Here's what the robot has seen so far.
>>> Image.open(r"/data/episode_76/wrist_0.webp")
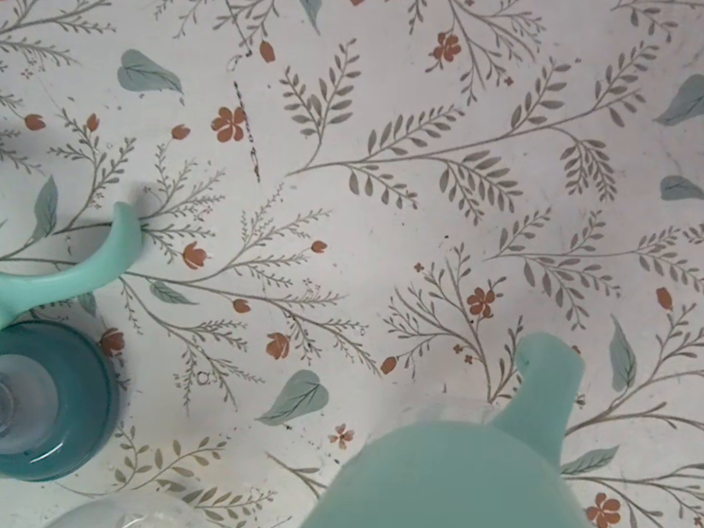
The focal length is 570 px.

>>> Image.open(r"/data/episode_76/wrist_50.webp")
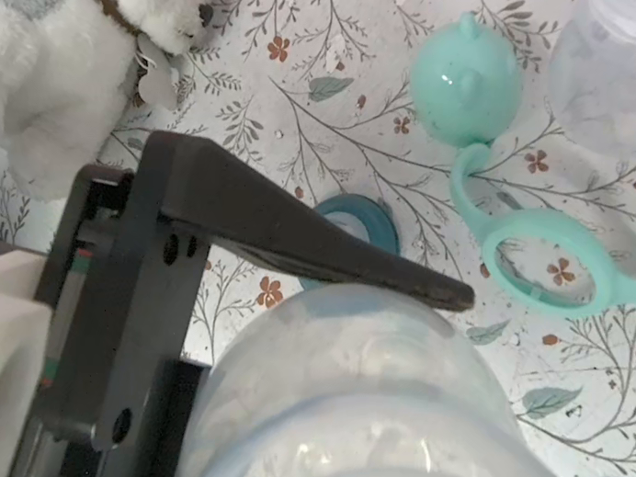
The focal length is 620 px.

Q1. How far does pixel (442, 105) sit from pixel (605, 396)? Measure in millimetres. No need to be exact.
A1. 172

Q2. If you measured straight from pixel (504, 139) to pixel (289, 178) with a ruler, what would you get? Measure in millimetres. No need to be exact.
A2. 142

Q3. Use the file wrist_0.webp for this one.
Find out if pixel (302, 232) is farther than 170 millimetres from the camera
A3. yes

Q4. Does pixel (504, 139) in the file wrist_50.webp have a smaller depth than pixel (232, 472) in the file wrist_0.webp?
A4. no

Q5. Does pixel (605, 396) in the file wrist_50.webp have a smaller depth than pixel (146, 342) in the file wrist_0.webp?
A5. no

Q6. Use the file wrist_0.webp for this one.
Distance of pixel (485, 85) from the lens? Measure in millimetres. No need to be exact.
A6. 277

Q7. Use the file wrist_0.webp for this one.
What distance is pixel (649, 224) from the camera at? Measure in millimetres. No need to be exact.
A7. 255

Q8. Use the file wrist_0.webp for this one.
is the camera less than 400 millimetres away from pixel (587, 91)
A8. yes

